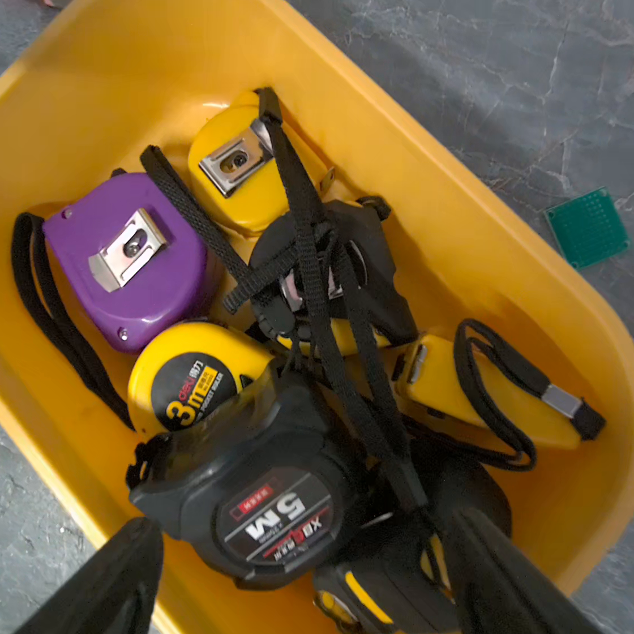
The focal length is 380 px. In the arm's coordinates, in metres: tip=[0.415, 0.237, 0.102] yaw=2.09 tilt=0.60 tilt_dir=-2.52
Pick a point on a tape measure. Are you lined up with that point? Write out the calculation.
Tape measure: at (196, 366)
Spot straight below the gripper: (312, 503)
Offset right in the image ≈ -0.050 m
Offset up in the image ≈ 0.044 m
Image right, in the arm's axes = (cos(yaw), sin(yaw)) = (cos(2.09), sin(2.09)) = (-0.496, 0.868)
Image up, in the arm's axes = (-sin(yaw), cos(yaw)) = (-0.868, -0.496)
Move = offset right × image right + offset up × image up = -0.050 × (-0.496, 0.868) + 0.044 × (-0.868, -0.496) = (-0.013, -0.065) m
Goal = tip + move = (0.415, 0.237) + (-0.013, -0.065) = (0.402, 0.172) m
Distance to move = √((-0.013)² + (-0.065)²) = 0.066 m
Lined up (within 0.02 m)? 0.066 ≥ 0.02, so no
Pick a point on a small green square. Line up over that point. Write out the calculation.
Small green square: at (585, 220)
Spot straight below the gripper: (312, 503)
Offset right in the image ≈ 0.127 m
Offset up in the image ≈ 0.109 m
Image right, in the arm's axes = (cos(yaw), sin(yaw)) = (cos(2.09), sin(2.09)) = (-0.496, 0.868)
Image up, in the arm's axes = (-sin(yaw), cos(yaw)) = (-0.868, -0.496)
Move = offset right × image right + offset up × image up = 0.127 × (-0.496, 0.868) + 0.109 × (-0.868, -0.496) = (-0.158, 0.056) m
Goal = tip + move = (0.415, 0.237) + (-0.158, 0.056) = (0.257, 0.293) m
Distance to move = √((-0.158)² + 0.056²) = 0.168 m
Lined up to begin with (within 0.02 m)? 0.168 ≥ 0.02, so no
